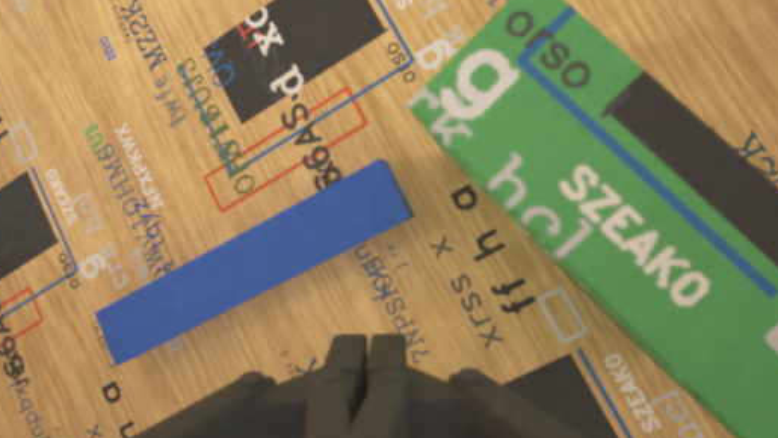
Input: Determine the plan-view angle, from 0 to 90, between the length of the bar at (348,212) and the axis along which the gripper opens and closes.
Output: 25°
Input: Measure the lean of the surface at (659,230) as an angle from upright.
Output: 90°
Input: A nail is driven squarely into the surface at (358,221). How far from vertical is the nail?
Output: 0°
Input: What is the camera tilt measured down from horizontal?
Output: 78°
